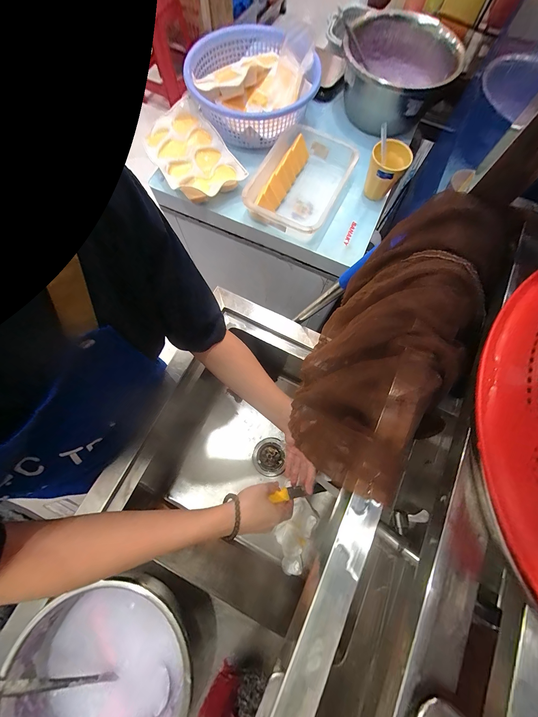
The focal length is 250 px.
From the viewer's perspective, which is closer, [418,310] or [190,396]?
[418,310]

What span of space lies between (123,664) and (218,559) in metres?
0.23

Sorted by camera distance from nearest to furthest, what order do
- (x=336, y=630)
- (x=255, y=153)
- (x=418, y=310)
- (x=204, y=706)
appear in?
(x=336, y=630) → (x=418, y=310) → (x=204, y=706) → (x=255, y=153)

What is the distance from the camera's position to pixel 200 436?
801 mm

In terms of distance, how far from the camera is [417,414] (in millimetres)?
161

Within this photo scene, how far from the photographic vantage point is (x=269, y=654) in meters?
0.45

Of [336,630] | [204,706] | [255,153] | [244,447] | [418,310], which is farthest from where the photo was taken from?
[244,447]

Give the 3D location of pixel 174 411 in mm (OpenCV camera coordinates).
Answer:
(-306, 172, 817)

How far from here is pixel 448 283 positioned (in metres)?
0.18

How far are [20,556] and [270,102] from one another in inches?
36.74

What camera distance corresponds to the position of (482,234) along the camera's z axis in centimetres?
18.2

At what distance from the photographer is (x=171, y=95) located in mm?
1657

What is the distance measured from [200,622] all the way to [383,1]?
160.7 centimetres

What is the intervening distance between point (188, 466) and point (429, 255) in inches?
31.05

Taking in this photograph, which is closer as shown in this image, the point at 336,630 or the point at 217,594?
the point at 336,630

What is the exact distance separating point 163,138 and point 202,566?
97.0 centimetres

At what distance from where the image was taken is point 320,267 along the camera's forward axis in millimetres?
585

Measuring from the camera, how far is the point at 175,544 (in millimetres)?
295

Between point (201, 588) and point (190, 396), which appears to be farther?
point (190, 396)

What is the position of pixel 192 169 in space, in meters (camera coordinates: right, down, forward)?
(-0.174, -0.428, 0.572)

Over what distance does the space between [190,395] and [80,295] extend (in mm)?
651

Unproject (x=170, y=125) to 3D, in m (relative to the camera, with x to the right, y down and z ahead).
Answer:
(-0.234, -0.553, 0.602)

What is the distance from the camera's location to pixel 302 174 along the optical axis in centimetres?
62.3
